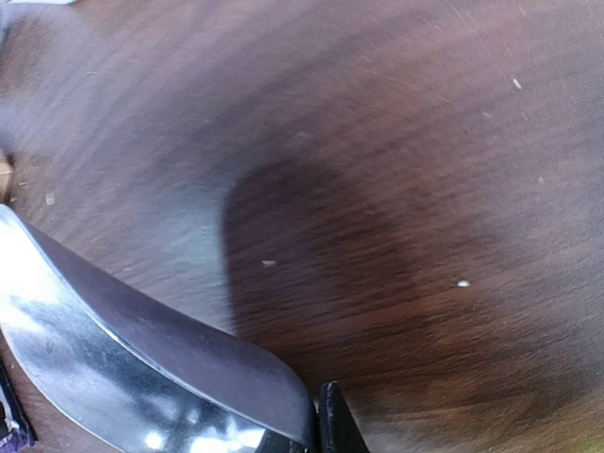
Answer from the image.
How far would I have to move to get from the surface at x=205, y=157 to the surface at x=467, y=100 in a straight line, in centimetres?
8.9 cm

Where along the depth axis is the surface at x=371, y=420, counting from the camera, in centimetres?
9.7 cm

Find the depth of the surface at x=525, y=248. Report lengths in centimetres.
8.0 cm

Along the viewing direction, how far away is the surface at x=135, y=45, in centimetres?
11.8 cm

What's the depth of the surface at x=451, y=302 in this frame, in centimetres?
8.7 cm

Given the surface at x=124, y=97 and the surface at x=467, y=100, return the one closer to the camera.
the surface at x=467, y=100

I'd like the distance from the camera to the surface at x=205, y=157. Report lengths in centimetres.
10.9 cm

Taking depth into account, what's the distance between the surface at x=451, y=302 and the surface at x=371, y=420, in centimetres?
5.1 cm

